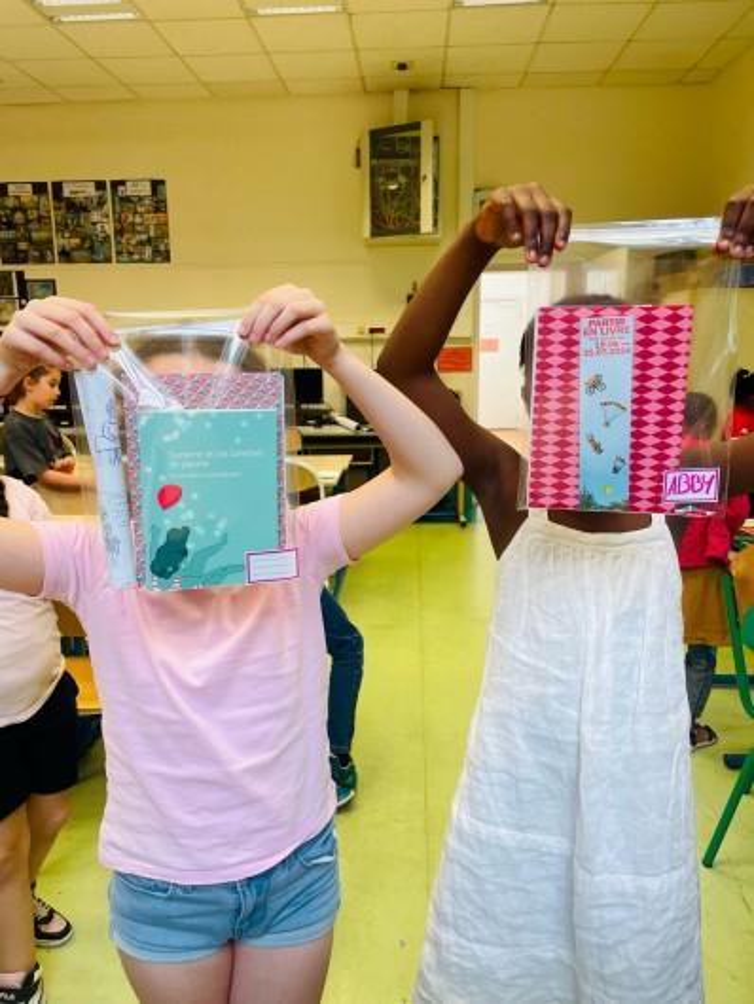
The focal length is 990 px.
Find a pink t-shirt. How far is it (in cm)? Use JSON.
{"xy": [209, 705], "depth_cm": 110.9}
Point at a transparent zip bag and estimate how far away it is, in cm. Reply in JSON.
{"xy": [629, 370], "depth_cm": 105.2}
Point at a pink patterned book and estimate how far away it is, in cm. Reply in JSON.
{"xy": [609, 408], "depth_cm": 105.6}
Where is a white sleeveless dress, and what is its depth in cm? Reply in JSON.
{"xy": [574, 788], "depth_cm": 117.6}
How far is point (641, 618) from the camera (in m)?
1.152
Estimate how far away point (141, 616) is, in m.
1.114
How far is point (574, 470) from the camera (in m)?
1.072
